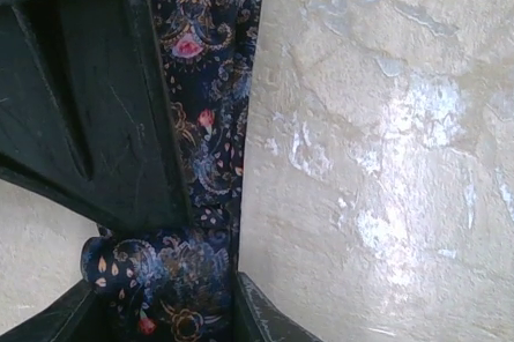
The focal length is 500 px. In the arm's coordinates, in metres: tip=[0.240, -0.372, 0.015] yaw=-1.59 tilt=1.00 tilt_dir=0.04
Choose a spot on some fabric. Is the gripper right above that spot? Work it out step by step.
Fabric: at (159, 274)
Spot straight below the gripper: (170, 280)
Offset right in the picture ≈ -0.001 m
Offset up in the picture ≈ 0.002 m
Picture right, in the arm's axes = (cos(yaw), sin(yaw)) = (cos(-1.59), sin(-1.59)) = (-0.019, -1.000)
Picture up, in the arm's axes = (-sin(yaw), cos(yaw)) = (1.000, -0.019)
Move = offset right * picture right + offset up * picture up = -0.001 * (-0.019, -1.000) + 0.002 * (1.000, -0.019) = (0.002, 0.001) m
Target = tip + move = (0.240, -0.372) + (0.002, 0.001) = (0.242, -0.371) m
Distance to move = sqrt(0.002^2 + 0.001^2) = 0.002 m
Lined up (within 0.02 m)? 0.002 < 0.02, so yes
